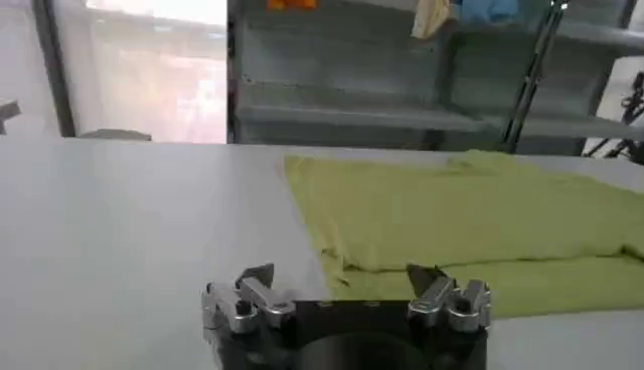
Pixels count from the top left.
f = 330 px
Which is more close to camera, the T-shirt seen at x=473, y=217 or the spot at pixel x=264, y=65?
T-shirt seen at x=473, y=217

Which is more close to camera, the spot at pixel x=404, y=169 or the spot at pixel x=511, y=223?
spot at pixel x=511, y=223

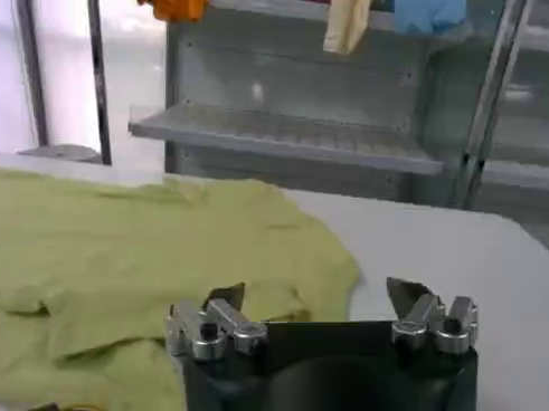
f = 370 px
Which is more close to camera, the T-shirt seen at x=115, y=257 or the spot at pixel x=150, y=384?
spot at pixel x=150, y=384

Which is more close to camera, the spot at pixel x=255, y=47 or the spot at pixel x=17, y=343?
spot at pixel x=17, y=343

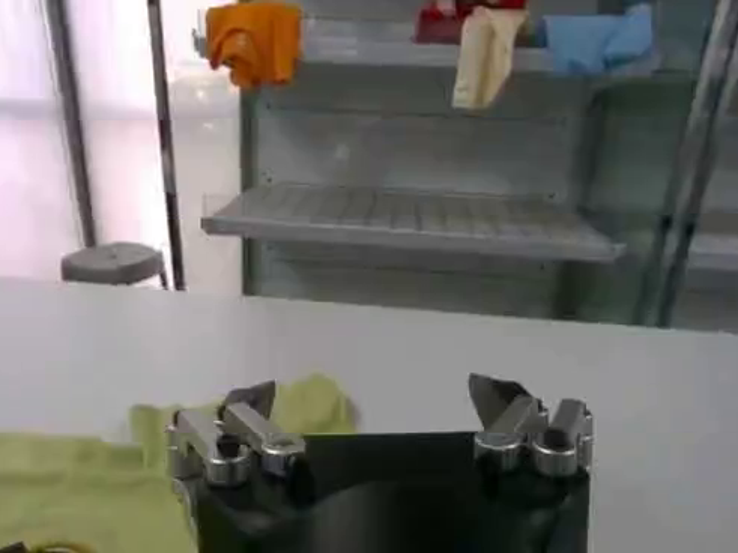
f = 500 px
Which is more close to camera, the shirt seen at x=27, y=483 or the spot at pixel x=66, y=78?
shirt seen at x=27, y=483

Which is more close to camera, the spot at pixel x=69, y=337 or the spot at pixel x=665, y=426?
spot at pixel x=665, y=426

